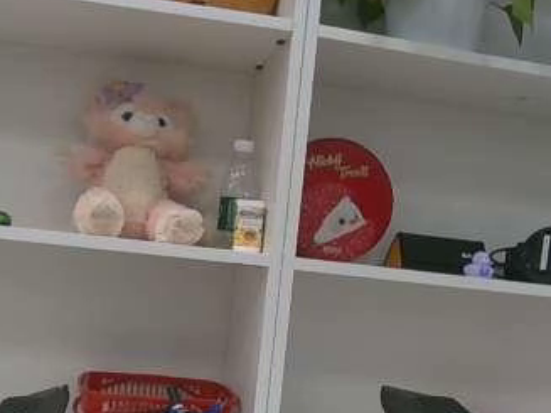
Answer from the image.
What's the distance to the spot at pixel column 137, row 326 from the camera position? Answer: 1.136 metres
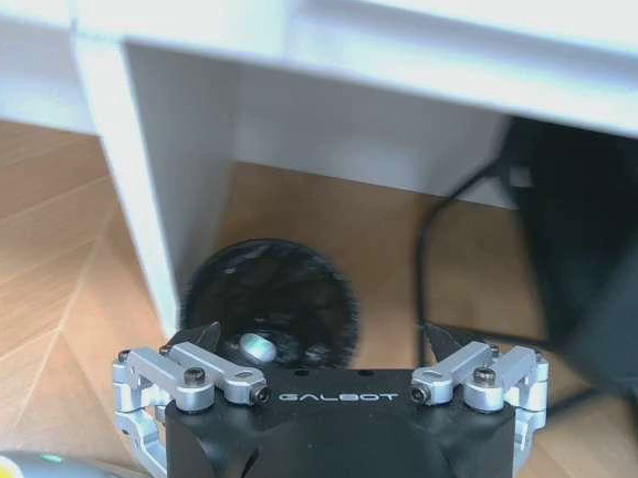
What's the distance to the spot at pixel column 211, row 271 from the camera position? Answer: 0.423 metres
